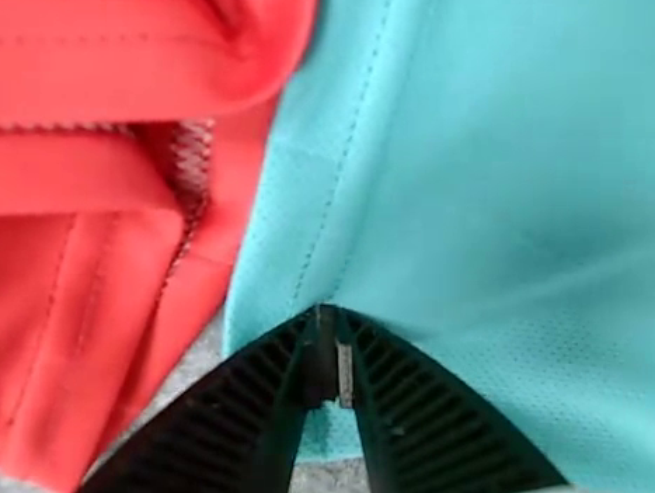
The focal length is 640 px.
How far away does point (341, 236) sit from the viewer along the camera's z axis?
0.114 m

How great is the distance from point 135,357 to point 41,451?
0.022 meters

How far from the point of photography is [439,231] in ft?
0.383

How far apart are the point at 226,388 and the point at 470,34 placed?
0.068 m

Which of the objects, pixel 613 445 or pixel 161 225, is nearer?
pixel 161 225

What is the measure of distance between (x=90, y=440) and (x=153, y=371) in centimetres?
1.6

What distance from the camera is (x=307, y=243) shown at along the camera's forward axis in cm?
11.4

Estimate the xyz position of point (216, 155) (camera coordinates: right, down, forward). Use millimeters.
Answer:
(-18, -14, 102)

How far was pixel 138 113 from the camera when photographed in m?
0.086

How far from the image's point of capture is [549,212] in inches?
4.48

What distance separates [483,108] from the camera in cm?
10.5

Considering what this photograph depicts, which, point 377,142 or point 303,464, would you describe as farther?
point 303,464

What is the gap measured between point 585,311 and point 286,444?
0.202 ft

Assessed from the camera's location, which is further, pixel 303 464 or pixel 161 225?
pixel 303 464

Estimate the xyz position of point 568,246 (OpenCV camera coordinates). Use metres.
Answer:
(0.045, 0.000, 0.117)

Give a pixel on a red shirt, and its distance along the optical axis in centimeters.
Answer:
(80,103), 8.5 centimeters

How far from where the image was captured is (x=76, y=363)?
0.112 meters

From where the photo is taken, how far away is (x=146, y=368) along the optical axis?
4.86 inches
